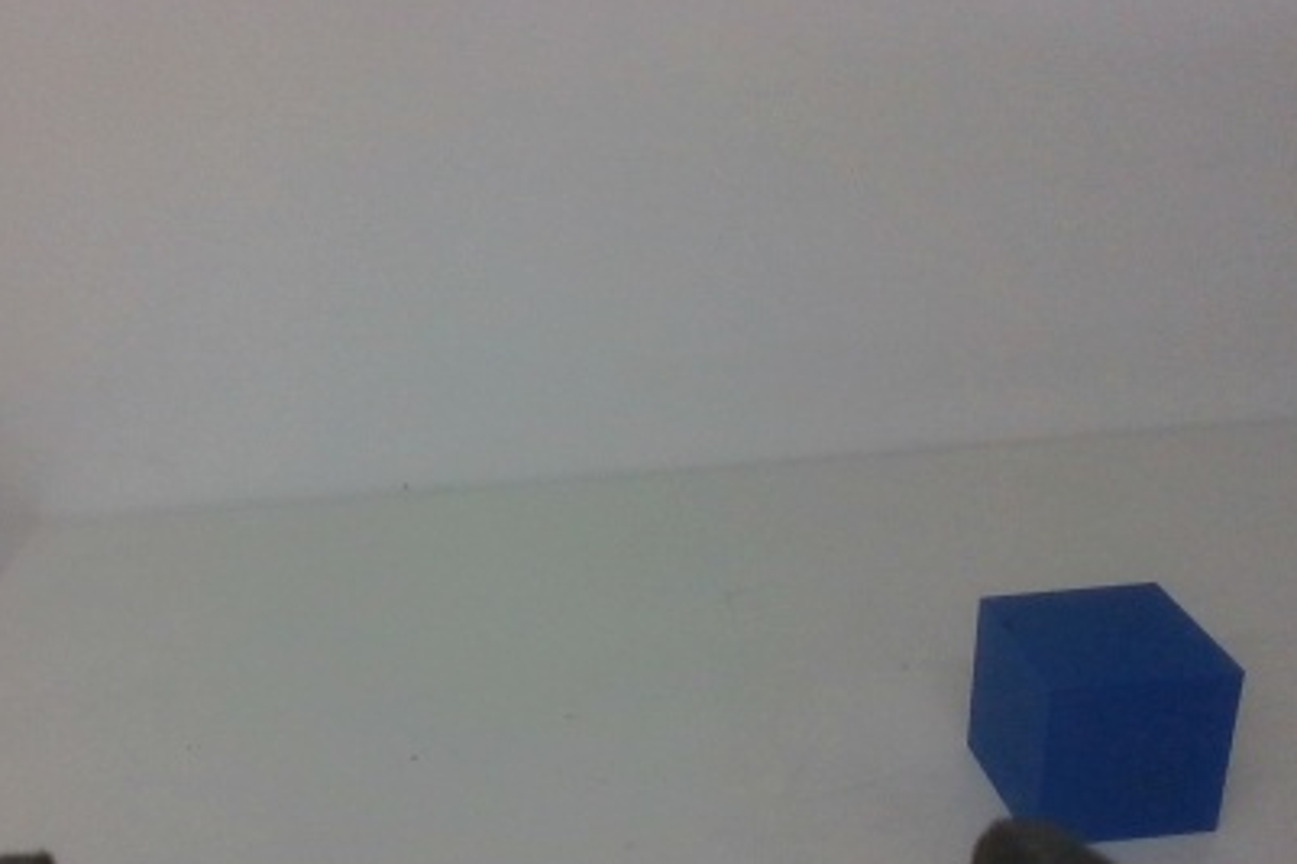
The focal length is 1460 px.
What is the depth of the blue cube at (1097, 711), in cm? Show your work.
Actual size: about 7.0 cm
Edges: (970, 702), (1238, 721)
Size in pixels = sqrt((1238 - 970)^2 + (721 - 702)^2) = 269 px
Depth = focal length * actual size / size in pixels = 1460 * 7.0 / 269 = 38.0 cm
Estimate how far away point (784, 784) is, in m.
0.436
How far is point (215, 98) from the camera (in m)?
0.585
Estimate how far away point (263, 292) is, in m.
0.622
